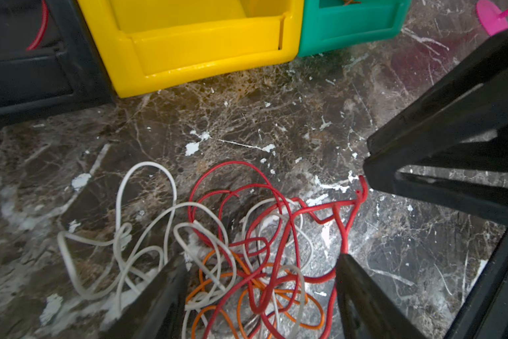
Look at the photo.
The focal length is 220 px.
how much left or right till im lined up with the yellow bin at (194, 11)
Give it in inches.

2.1 inches left, roughly.

sideways offset the green bin at (337, 25) vs gripper
Give it in inches.

2.3 inches right, approximately.

After going 2 inches forward, am I still short of the green bin at (337, 25)?

yes

Work out how far the yellow bin at (194, 11) is from the camera's viewpoint. Give it in inches.

Maybe 7.0 inches.

The yellow bin at (194, 11) - up or down from the tool axis in the wrist image?

Go up to aim at the yellow bin at (194, 11).

